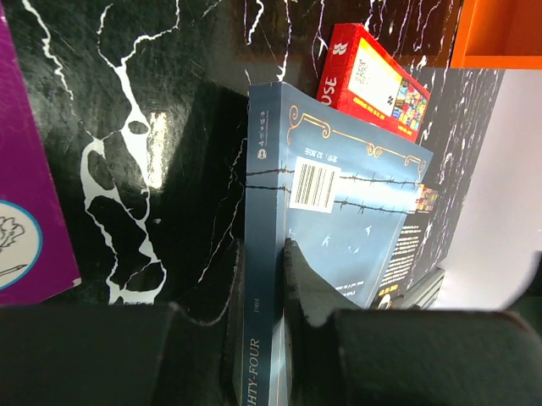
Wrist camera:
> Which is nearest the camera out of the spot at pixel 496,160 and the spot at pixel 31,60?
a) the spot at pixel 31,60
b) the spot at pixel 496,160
a
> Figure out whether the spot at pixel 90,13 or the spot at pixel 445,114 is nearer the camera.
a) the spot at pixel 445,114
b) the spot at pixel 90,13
b
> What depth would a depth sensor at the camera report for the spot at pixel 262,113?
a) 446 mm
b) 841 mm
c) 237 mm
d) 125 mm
d
